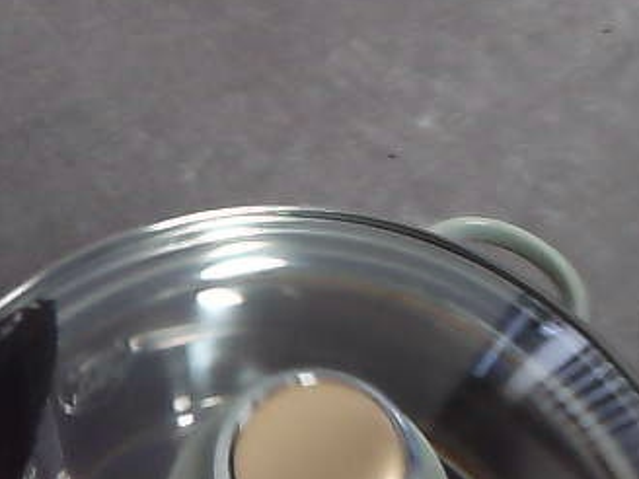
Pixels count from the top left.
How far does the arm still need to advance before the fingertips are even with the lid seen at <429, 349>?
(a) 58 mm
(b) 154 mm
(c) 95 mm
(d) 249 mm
(b) 154 mm
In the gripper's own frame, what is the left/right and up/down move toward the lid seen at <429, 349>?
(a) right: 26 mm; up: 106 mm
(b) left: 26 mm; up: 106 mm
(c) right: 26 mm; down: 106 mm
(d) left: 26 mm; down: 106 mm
(c) right: 26 mm; down: 106 mm
